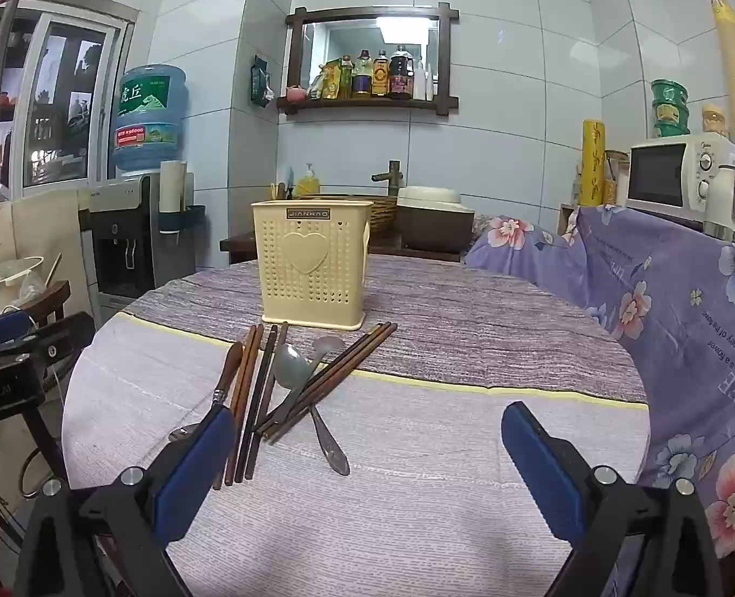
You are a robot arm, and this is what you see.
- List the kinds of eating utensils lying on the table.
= Chopsticks and spoons
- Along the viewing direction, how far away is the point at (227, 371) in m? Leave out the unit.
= 0.298
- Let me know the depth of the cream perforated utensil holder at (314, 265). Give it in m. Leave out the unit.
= 0.392
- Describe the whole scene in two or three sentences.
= A round table in a tiled kitchen holds a cream plastic holder, with chopsticks and spoons lying in front of it. Behind it are a mirror with a shelf of bottles, a water dispenser by the window, and a white microwave above a purple floral cloth. Two blue-padded gripper fingers reach in from the bottom of the view.
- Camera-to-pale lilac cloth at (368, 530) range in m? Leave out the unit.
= 0.153
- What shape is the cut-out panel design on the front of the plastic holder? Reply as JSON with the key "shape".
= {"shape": "heart"}
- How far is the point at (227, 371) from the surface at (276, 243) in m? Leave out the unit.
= 0.167
